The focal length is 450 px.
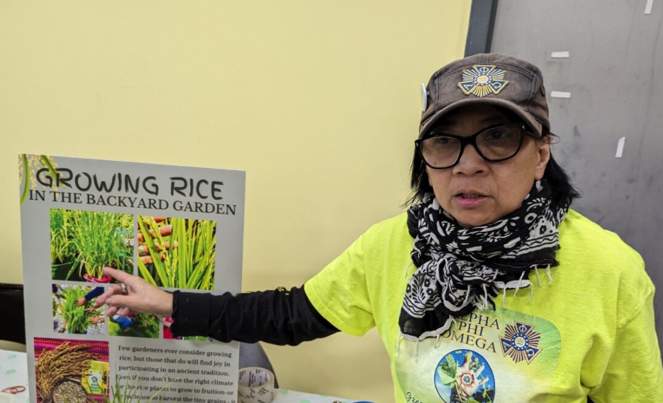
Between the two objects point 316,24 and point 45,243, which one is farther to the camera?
point 316,24

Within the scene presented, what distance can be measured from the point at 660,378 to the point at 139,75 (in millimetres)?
1329

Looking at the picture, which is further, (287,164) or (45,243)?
(287,164)

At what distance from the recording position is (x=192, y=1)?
1136 millimetres

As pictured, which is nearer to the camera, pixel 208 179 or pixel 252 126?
pixel 208 179

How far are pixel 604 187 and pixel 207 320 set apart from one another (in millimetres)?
1009

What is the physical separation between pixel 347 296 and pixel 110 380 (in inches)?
21.4

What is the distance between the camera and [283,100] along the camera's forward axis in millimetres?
1177

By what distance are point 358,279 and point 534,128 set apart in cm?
47

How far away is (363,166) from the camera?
1209 mm

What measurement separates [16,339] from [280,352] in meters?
0.77

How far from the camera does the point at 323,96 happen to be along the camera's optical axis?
3.84 feet

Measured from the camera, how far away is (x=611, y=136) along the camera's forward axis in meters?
1.09

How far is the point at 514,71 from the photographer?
2.45 feet

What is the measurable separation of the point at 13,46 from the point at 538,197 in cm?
132

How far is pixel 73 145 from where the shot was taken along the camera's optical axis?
1240mm

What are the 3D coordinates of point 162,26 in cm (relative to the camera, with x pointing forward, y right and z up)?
(115, -43, 44)

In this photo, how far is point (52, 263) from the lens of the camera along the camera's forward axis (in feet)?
3.08

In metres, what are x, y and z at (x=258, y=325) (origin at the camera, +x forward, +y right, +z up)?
(0.98, -0.16, -0.27)

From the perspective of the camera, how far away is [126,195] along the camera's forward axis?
2.95ft

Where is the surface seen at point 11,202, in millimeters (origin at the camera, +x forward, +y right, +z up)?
(1321, -924, -4)
